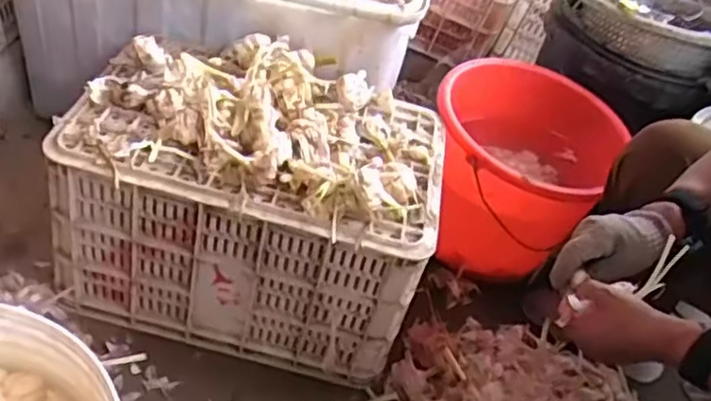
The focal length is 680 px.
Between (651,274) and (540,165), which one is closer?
(651,274)

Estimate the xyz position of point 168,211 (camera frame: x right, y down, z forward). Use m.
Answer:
(-0.240, 0.014, 0.867)

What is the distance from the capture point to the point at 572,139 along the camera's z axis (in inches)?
46.37

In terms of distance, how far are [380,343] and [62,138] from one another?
0.505 meters

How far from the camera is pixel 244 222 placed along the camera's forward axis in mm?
859

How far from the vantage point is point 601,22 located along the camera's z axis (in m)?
1.191

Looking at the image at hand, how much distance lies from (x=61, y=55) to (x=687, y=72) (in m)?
1.059

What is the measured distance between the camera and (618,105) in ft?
3.970

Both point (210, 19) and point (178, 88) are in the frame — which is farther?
point (210, 19)

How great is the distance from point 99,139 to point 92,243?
0.157m

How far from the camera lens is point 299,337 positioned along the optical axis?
991 mm

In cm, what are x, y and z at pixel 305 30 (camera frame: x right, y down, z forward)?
(-7.8, -26.3, 104.5)

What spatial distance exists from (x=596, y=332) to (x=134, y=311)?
0.645 m

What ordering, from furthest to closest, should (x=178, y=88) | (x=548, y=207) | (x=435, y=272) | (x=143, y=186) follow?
1. (x=435, y=272)
2. (x=548, y=207)
3. (x=178, y=88)
4. (x=143, y=186)

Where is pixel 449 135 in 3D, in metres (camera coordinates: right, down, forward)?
(0.144, -0.100, 1.039)

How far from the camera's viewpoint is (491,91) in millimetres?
1228

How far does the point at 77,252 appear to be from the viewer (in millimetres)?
934

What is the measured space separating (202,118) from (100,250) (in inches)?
9.33

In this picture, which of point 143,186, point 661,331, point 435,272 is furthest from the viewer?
point 435,272

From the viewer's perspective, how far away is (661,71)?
1113mm

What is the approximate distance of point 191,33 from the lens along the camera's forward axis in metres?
1.058

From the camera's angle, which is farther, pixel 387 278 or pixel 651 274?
pixel 387 278

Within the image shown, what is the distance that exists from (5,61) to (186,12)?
412 millimetres
